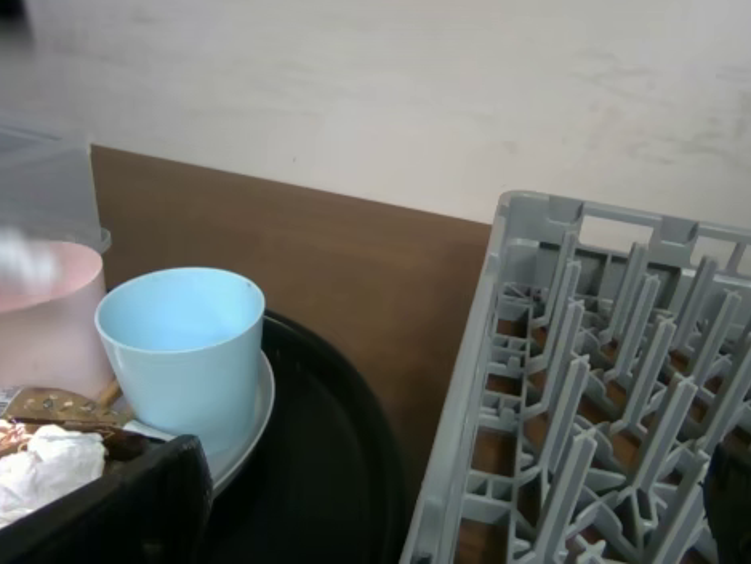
Right now, the pink cup at (23, 340) is 25.8 cm from the gripper tips.
Straight-line range from the fingertips to the light-blue cup at (180, 318): 25.2 cm.
